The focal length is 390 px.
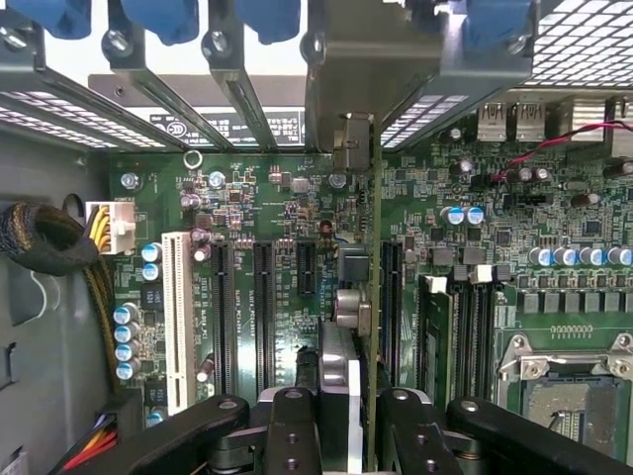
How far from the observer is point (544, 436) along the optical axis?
87 millimetres

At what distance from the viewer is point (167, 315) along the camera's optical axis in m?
0.178

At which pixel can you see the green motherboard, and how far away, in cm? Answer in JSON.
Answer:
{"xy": [267, 207], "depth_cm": 18.9}

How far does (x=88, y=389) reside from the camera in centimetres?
17.7

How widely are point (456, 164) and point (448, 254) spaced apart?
0.043 m

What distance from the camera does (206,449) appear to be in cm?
9.1

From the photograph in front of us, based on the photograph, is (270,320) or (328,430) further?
(270,320)

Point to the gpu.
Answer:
[348,303]

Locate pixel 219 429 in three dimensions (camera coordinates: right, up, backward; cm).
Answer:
(-2.3, -4.5, -9.2)

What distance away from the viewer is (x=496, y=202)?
192 millimetres

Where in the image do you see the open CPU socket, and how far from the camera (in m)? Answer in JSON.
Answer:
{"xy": [565, 396], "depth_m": 0.198}

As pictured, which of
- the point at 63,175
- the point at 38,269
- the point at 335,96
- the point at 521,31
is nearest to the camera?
the point at 521,31

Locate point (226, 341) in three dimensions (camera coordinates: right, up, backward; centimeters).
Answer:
(-4.3, -4.9, -19.0)

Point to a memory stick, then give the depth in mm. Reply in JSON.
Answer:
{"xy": [436, 332], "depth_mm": 177}

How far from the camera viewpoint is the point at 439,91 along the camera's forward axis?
9.1 centimetres

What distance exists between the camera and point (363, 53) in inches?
3.11

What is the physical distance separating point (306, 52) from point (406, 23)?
0.069ft

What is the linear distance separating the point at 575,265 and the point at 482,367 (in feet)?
0.229

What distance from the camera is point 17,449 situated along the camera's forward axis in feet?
0.452

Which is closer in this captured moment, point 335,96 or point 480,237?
point 335,96

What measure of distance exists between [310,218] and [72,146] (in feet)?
0.352
